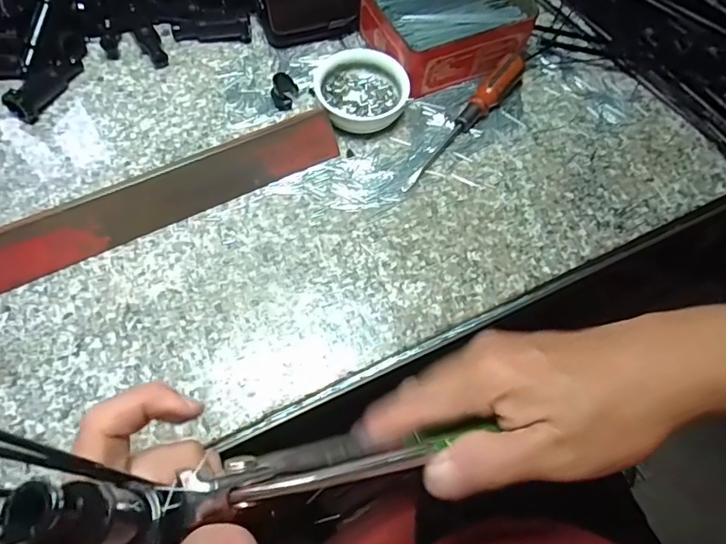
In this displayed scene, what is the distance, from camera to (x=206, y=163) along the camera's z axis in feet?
1.15

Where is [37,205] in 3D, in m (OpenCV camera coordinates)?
(-0.232, -0.047, 0.359)

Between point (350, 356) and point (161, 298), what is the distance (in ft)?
0.42

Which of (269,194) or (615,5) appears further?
(615,5)

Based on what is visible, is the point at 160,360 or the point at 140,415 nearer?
the point at 140,415

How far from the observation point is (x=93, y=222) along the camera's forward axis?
33.2 centimetres

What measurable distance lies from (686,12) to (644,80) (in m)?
0.07

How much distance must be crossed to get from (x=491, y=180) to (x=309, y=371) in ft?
0.66

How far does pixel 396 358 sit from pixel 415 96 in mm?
221

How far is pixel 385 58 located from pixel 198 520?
35.2cm

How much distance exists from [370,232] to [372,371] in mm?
99

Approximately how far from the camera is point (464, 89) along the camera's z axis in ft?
1.42

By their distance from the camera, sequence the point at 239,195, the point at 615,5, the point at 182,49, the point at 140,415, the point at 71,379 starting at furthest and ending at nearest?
the point at 615,5 > the point at 182,49 > the point at 239,195 > the point at 71,379 > the point at 140,415

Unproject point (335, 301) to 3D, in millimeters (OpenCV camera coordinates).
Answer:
(-18, 19, 342)

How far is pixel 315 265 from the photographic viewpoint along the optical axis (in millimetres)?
353

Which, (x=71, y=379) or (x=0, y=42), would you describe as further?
(x=0, y=42)

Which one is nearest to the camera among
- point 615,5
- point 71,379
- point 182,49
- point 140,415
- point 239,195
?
point 140,415

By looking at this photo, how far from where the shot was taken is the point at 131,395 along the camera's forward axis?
20.1 centimetres

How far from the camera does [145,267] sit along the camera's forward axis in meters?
0.34

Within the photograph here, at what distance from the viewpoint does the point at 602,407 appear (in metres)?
0.21

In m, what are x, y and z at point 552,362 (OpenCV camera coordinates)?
(0.079, 0.038, 0.221)

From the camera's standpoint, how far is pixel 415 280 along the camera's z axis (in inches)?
13.93

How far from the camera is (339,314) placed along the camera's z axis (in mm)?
339
